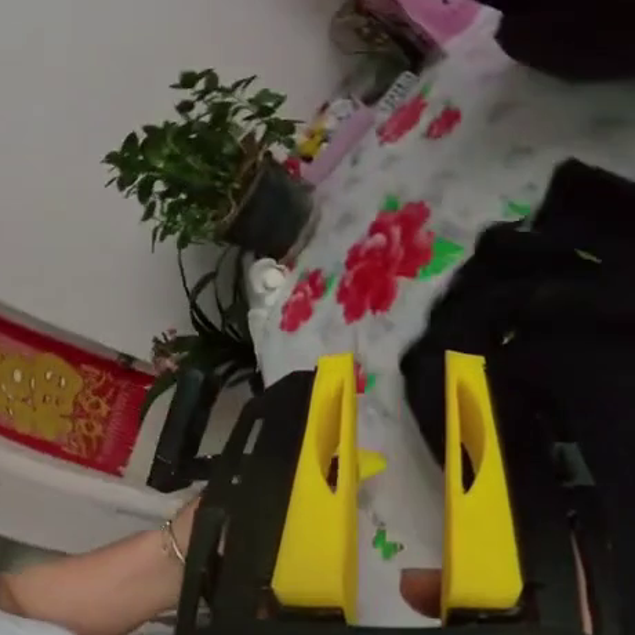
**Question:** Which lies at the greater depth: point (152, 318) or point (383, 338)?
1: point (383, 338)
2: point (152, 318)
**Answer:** 2

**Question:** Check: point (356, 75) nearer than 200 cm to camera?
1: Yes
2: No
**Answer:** 1

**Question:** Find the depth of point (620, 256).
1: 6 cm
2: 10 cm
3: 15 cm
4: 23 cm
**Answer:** 4

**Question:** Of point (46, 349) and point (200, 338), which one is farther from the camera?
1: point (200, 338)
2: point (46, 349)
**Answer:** 2

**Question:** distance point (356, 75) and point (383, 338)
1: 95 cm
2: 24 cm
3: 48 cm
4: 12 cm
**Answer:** 1

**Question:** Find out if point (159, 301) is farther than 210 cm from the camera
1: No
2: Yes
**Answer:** 1

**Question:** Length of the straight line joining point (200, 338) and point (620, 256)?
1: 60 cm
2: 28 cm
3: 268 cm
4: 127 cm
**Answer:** 4

